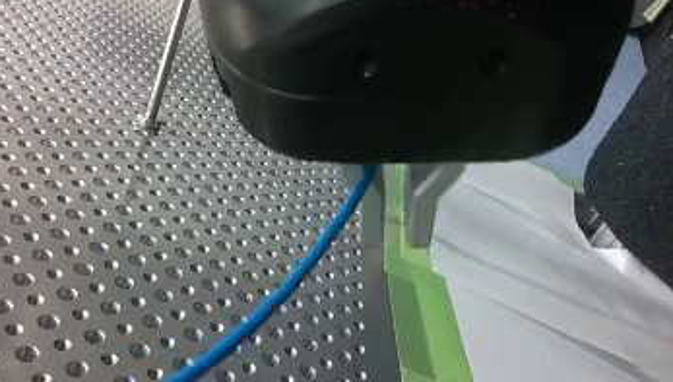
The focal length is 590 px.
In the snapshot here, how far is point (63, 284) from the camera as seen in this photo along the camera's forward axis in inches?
10.97

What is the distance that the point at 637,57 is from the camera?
116.8 centimetres

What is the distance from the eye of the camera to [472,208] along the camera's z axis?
23.73 inches

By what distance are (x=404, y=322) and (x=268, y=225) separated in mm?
111

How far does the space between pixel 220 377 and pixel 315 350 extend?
6.0 centimetres

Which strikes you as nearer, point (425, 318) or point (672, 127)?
point (425, 318)

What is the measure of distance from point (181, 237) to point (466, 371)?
0.19m

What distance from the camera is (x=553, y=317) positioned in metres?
0.47

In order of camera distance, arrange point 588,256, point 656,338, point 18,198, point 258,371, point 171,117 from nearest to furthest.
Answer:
point 258,371 → point 18,198 → point 171,117 → point 656,338 → point 588,256

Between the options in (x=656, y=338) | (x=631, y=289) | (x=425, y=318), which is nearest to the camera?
(x=425, y=318)

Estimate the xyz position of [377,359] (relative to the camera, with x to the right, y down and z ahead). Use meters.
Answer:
(0.023, 0.095, 0.326)

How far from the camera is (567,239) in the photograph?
27.96 inches

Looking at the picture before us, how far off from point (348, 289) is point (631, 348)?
10.89 inches

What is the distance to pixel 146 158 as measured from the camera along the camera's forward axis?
40.6 cm

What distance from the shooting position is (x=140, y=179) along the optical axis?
384 mm

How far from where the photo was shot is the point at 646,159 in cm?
75.0

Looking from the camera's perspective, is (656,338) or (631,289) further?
(631,289)

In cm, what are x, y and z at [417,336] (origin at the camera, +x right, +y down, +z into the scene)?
(5.0, 9.0, 36.1)

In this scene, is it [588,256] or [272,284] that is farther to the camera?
[588,256]

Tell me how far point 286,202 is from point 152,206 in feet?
0.34

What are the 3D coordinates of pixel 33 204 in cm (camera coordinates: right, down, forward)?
(-16.3, 0.7, 32.2)

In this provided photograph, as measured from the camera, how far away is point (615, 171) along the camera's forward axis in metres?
0.80

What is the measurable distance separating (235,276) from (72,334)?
100mm
